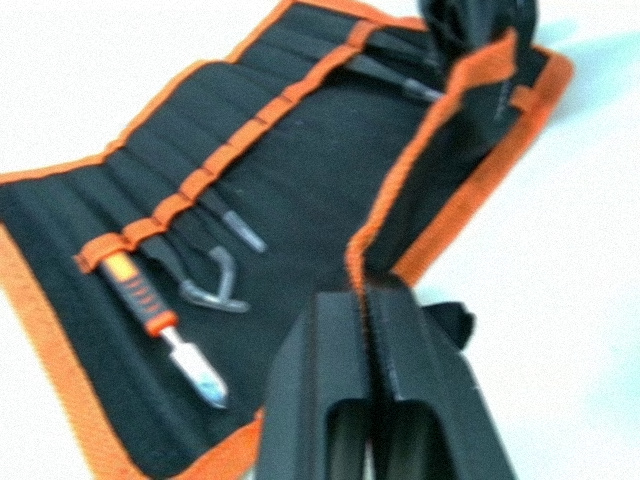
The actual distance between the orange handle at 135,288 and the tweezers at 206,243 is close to 2.8 cm.
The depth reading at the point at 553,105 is 14.1 cm.
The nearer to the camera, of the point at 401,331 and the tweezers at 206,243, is the point at 401,331.
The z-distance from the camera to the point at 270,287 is 13.1 cm.
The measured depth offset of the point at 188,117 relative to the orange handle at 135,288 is 5.0 cm.
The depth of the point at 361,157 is 15.3 cm.
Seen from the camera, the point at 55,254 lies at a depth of 14.1 cm.
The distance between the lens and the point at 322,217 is 14.1 cm.
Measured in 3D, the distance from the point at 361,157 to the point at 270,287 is 6.2 cm.
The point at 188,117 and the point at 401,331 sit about 15.2 cm from each other.
